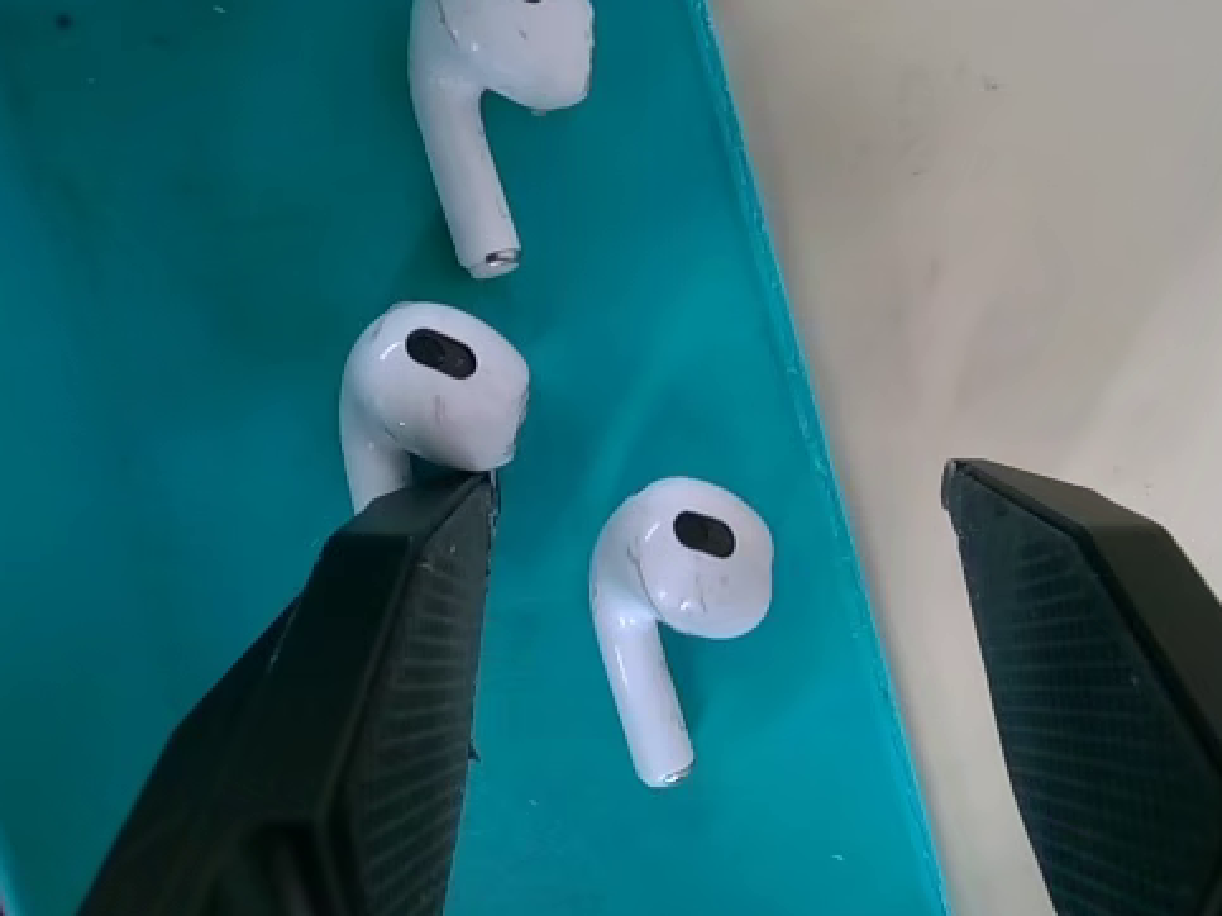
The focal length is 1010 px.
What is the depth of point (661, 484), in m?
0.106
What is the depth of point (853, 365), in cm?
12.3
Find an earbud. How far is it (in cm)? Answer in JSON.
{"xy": [684, 552], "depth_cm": 9.9}
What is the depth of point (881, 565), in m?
0.122
